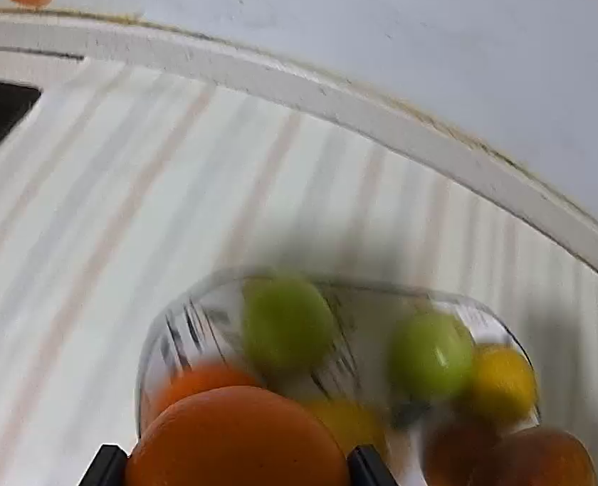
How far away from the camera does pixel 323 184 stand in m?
0.350

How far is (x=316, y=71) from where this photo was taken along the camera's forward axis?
1.172ft

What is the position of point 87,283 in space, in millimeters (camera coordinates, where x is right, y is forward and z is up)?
(-139, 266, -23)

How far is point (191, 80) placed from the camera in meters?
0.380

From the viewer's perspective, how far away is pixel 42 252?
0.883 ft

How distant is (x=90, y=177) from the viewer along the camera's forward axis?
1.007 ft

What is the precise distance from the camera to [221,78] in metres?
0.377

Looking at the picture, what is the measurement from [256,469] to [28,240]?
267 mm

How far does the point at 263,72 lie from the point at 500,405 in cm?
31.2

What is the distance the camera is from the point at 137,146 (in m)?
0.330

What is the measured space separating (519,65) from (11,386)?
0.422 m

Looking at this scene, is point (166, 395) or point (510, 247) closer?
point (166, 395)

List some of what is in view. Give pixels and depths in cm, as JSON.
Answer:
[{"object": "plate", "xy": [160, 344], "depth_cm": 23.4}, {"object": "lemon", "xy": [503, 384], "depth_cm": 23.9}]

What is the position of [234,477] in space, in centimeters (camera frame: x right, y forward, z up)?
(-1.3, 8.4, -5.0)

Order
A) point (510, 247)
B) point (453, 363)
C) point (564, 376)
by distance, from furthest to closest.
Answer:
point (510, 247) → point (564, 376) → point (453, 363)

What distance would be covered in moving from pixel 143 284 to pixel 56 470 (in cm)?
13.3

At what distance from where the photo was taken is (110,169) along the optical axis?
0.314m

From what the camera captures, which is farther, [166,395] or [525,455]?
[166,395]
